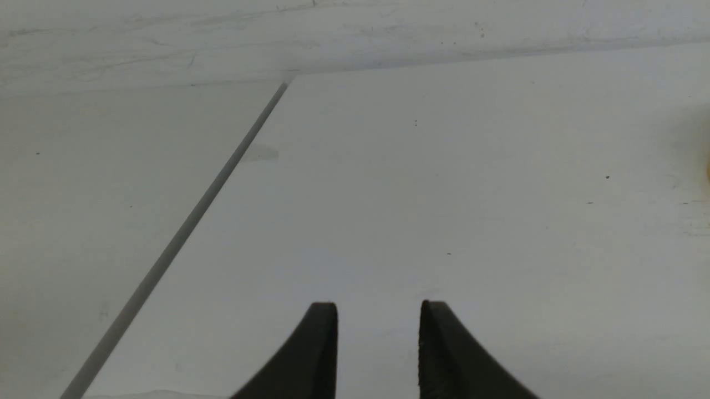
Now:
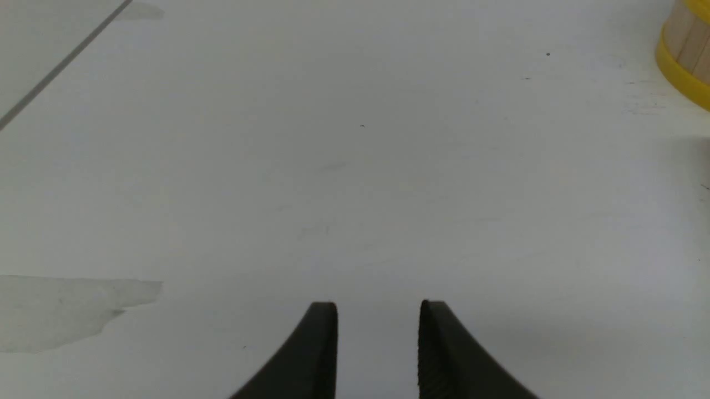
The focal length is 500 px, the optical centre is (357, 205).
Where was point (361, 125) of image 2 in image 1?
[448, 253]
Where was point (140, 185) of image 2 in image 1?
[278, 313]
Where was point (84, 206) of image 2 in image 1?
[239, 332]
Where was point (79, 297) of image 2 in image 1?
out of view
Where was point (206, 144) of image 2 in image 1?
[324, 275]
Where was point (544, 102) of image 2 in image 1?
[606, 226]
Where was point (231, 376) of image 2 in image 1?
out of view
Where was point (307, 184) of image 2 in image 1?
[408, 310]
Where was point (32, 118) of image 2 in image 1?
[190, 255]
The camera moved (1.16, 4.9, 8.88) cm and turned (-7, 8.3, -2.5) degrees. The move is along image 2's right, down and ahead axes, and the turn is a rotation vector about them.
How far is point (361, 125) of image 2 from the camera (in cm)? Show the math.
Match in image 1: (448, 253)
Lens distortion: small
Without the rotation = (448, 253) rotated by (7, -8.3, 2.5) degrees = (373, 194)
Parallax in y = 194 - 125 = 69 px
Pixels from centre = 194 - 205 = -11 px
Depth = (focal length * move down - pixels from centre * move ahead) / parallax = (500 * 4.9 - (-11) * 8.88) / 69 = (2450 - (-97.68)) / 69 = 2547.68 / 69 = 36.9 cm
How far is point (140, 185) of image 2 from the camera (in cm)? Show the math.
Match in image 1: (278, 313)
Lens distortion: small
Without the rotation = (278, 313) rotated by (7, -8.3, 2.5) degrees = (200, 248)
Parallax in y = 248 - 185 = 63 px
Pixels from centre = 248 - 205 = 43 px
Depth = (focal length * move down - pixels from centre * move ahead) / parallax = (500 * 4.9 - 43 * 8.88) / 63 = (2450 - 381.84) / 63 = 2068.16 / 63 = 32.8 cm
